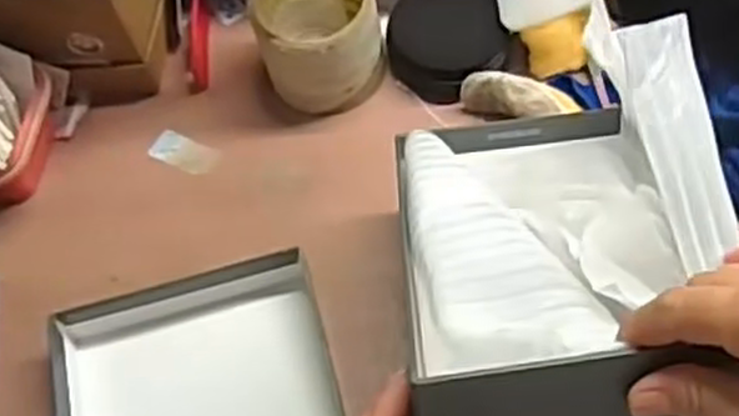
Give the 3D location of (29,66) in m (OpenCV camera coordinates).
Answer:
(-0.231, -0.097, 0.686)

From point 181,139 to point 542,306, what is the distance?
0.390 m

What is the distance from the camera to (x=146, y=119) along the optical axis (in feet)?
2.423

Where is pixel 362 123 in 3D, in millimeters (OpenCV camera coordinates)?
(-4, -63, 711)

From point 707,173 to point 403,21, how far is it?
0.369 m

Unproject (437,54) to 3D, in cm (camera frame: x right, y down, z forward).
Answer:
(5.1, -11.4, 70.8)

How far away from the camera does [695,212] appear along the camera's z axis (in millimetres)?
384

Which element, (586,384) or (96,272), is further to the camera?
(96,272)

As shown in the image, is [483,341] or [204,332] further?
[204,332]

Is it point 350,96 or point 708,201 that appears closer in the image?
point 708,201

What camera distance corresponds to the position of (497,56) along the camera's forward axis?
0.702 m

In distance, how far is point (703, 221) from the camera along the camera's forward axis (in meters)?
0.386

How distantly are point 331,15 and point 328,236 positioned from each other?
156 mm

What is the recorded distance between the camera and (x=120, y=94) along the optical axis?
0.739 meters

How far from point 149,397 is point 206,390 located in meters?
0.036

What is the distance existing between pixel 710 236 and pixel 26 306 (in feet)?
1.543

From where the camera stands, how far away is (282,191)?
0.703 m

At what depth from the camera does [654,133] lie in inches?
14.73

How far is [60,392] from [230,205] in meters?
0.175

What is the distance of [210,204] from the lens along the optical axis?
0.703m

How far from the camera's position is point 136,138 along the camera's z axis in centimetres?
73.1

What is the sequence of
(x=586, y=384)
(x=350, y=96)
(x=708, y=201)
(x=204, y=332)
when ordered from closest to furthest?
(x=586, y=384) → (x=708, y=201) → (x=204, y=332) → (x=350, y=96)

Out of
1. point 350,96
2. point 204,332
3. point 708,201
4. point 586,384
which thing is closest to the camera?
point 586,384
